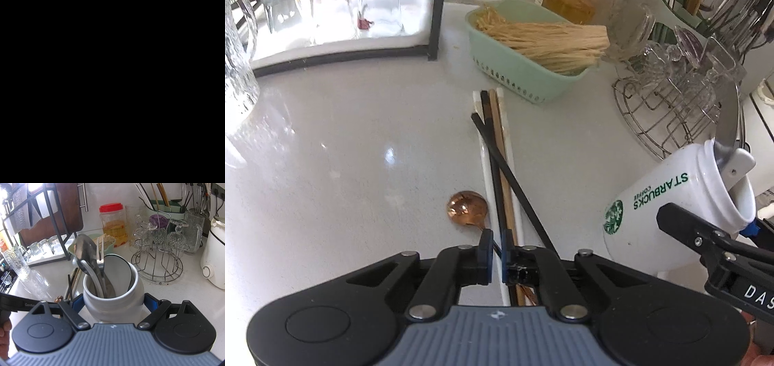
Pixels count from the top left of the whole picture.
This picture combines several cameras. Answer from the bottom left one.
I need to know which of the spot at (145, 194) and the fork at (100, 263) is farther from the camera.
the spot at (145, 194)
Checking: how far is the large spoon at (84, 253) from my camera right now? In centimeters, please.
10.1 cm
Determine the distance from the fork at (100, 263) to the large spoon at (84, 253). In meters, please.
0.020 m
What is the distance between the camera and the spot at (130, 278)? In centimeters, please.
12.1 cm
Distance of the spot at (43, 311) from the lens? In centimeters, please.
7.0 cm
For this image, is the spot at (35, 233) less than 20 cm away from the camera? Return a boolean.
false
